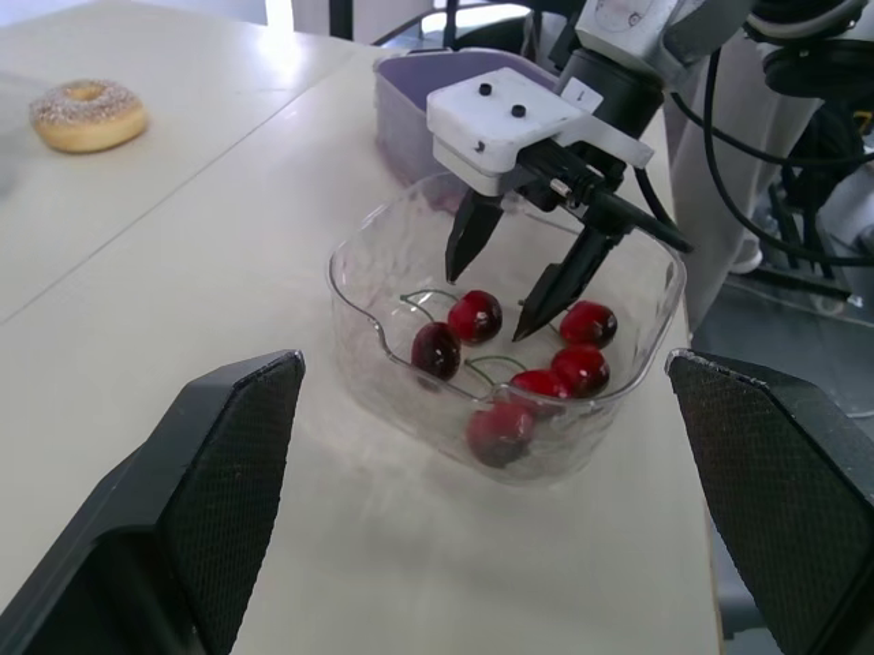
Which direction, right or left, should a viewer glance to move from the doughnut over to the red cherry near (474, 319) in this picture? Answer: Right.
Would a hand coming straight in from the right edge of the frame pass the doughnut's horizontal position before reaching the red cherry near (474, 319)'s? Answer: No.
